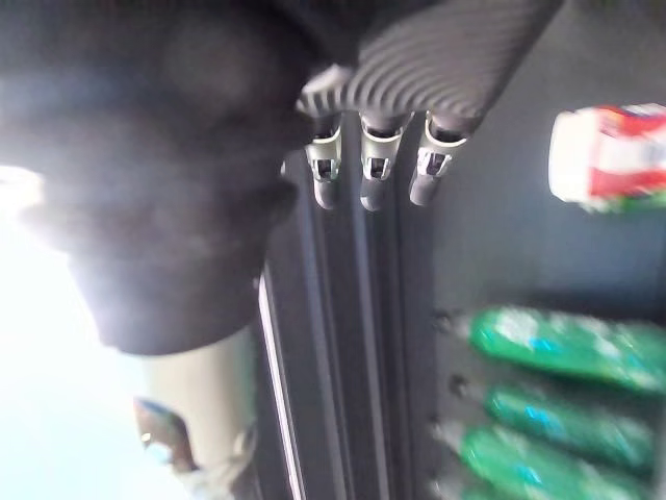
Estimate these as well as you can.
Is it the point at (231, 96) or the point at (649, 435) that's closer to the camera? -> The point at (231, 96)
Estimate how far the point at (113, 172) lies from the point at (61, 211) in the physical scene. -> Roughly 1.2 centimeters
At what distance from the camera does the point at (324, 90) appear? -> Roughly 7.5 centimeters
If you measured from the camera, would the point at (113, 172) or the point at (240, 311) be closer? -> The point at (113, 172)
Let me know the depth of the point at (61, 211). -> Roughly 5.1 centimeters
